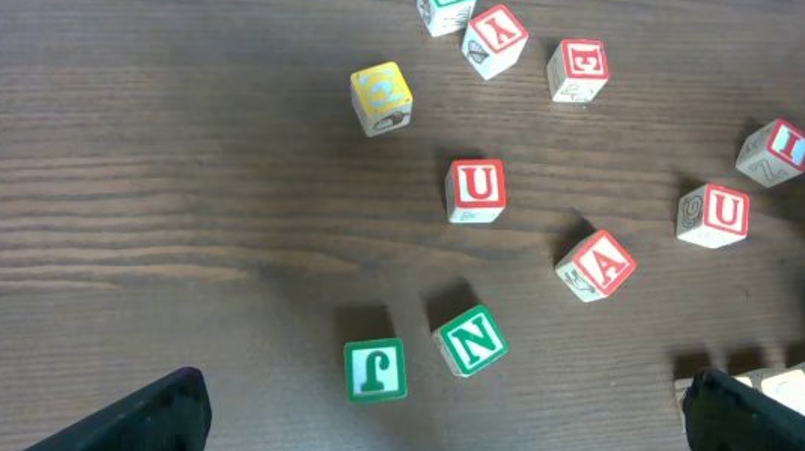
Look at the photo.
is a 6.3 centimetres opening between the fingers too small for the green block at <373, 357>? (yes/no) No
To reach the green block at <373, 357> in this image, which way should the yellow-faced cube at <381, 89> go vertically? Down
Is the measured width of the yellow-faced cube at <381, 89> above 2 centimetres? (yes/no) Yes
